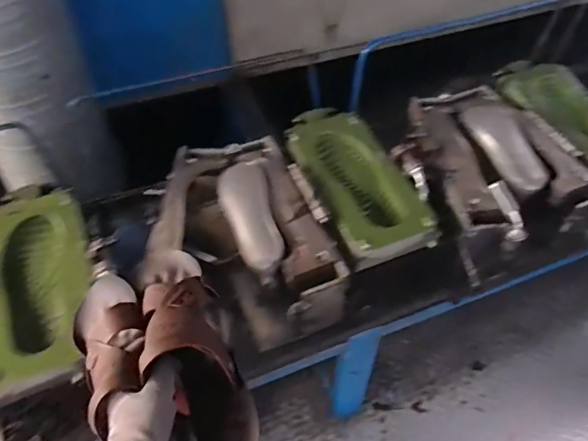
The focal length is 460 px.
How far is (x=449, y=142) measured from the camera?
97.0cm

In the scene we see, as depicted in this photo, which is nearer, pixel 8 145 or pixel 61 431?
pixel 61 431

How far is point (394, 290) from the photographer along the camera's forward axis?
911 mm

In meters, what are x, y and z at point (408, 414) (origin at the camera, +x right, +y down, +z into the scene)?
(0.353, 0.599, 1.427)

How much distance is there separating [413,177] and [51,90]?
0.851 meters

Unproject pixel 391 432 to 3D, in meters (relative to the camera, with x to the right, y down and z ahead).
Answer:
(0.293, 0.639, 1.391)

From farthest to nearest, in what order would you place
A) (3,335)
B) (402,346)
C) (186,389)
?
(402,346) > (3,335) > (186,389)

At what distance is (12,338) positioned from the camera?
715mm

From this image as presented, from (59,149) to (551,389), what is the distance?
155.1 centimetres

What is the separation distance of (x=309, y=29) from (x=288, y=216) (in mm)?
973

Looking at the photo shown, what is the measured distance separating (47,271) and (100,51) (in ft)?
2.055

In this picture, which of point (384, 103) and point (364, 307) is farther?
point (384, 103)

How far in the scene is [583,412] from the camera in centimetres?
142.4

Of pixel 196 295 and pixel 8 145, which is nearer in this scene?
pixel 196 295

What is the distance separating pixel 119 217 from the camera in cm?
102.6

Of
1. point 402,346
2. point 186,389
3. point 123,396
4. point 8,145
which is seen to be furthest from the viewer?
point 402,346

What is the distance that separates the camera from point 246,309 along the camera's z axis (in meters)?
0.912

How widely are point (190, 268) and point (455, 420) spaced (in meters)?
1.150

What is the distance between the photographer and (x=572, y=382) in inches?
57.42

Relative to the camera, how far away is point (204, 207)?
107.7cm

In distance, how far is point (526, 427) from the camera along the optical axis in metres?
1.399

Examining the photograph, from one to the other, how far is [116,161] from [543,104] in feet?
3.677

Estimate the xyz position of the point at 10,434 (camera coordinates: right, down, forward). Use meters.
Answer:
(-0.462, 0.349, 0.768)
